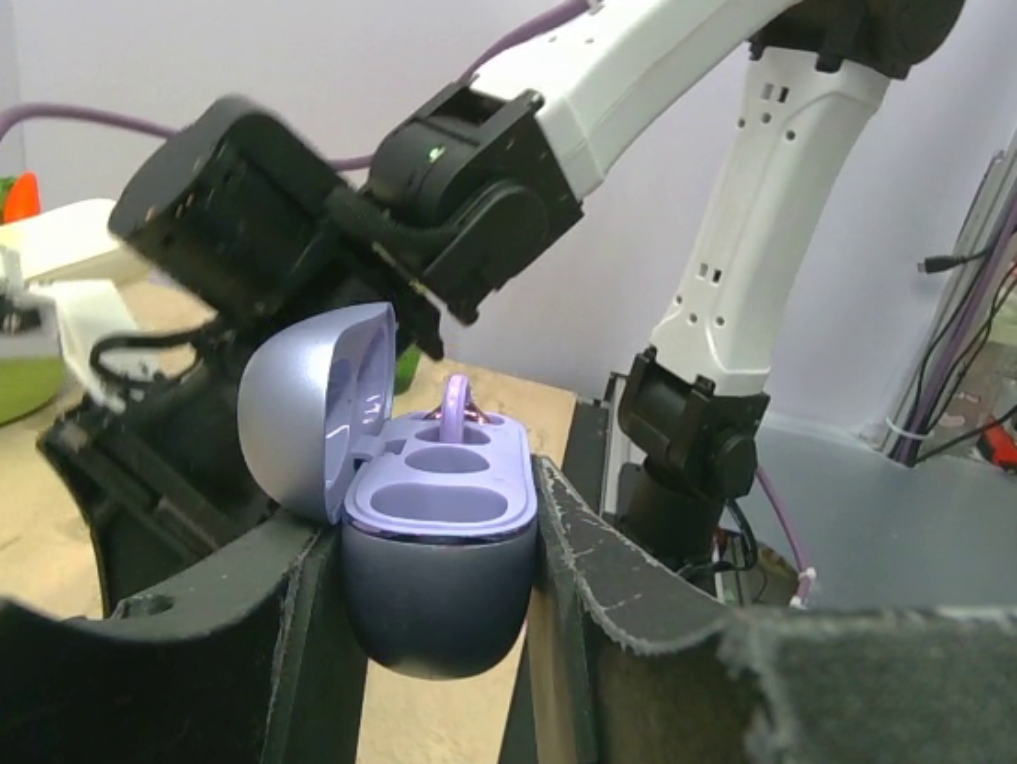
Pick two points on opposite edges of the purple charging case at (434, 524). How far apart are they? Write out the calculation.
True span ≈ 5.3 cm
Opposite edges: (305, 322), (512, 645)
Apparent span = √((512 − 305)² + (645 − 322)²) = 384 px
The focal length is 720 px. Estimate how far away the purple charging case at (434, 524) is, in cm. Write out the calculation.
Depth = focal length × true span / apparent span = 720 × 5.3 / 384 = 9.9 cm
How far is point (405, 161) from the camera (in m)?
0.295
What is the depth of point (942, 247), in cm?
67.2
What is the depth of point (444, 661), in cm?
9.4
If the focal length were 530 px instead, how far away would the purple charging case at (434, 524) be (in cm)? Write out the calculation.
Depth = focal length × true span / apparent span = 530 × 5.3 / 384 = 7.3 cm
